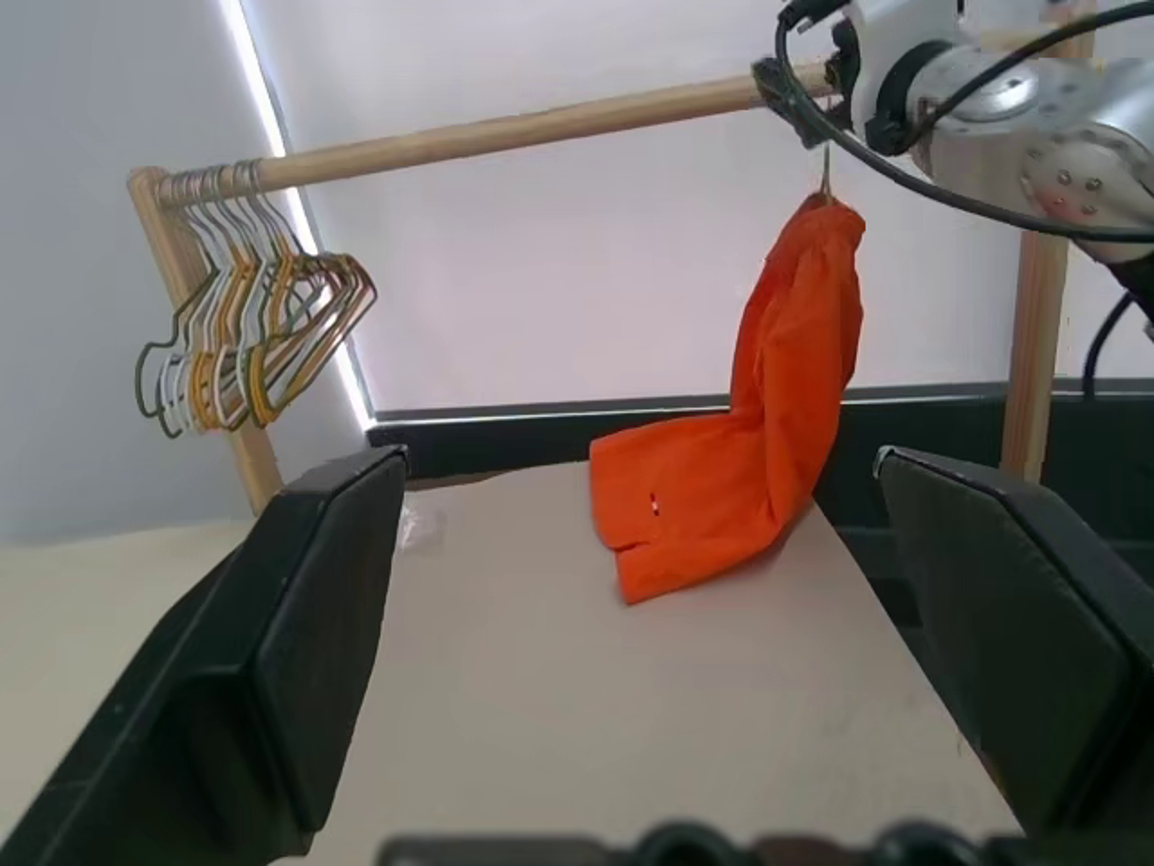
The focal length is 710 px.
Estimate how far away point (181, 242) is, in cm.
72.0
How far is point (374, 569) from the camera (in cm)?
8.9
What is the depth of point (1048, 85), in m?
0.291
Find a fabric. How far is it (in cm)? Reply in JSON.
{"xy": [695, 495], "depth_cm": 62.3}
